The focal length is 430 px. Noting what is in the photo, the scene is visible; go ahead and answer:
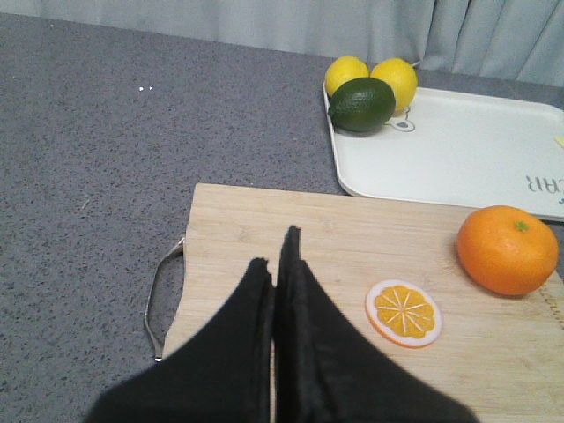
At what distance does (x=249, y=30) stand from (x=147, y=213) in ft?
1.36

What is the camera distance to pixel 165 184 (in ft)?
1.39

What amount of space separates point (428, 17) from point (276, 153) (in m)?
0.36

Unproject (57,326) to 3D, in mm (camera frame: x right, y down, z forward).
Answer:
(-154, 92, 298)

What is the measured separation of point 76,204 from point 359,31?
516 mm

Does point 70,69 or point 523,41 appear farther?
point 523,41

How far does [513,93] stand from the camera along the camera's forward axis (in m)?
0.73

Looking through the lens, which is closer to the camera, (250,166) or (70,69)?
(250,166)

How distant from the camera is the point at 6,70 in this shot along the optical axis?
538 millimetres

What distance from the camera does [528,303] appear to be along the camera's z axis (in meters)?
0.36

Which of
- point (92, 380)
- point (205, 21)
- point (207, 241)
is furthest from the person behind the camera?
point (205, 21)

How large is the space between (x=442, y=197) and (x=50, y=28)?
0.60 m

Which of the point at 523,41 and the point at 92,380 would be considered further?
the point at 523,41

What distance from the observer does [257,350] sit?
7.9 cm

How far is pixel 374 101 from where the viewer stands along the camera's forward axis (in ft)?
1.67

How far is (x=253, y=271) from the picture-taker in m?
0.12

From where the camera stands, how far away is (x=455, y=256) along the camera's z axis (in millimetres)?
389

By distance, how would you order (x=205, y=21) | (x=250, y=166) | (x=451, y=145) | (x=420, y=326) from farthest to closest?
1. (x=205, y=21)
2. (x=451, y=145)
3. (x=250, y=166)
4. (x=420, y=326)

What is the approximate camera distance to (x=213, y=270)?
33.5 cm

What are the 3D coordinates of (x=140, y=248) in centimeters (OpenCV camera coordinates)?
(-11.8, 4.7, 36.0)

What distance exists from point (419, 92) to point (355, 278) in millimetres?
404

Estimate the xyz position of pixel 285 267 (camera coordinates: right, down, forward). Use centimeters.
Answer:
(0.1, 2.1, 12.0)

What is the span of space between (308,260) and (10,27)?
22.60 inches
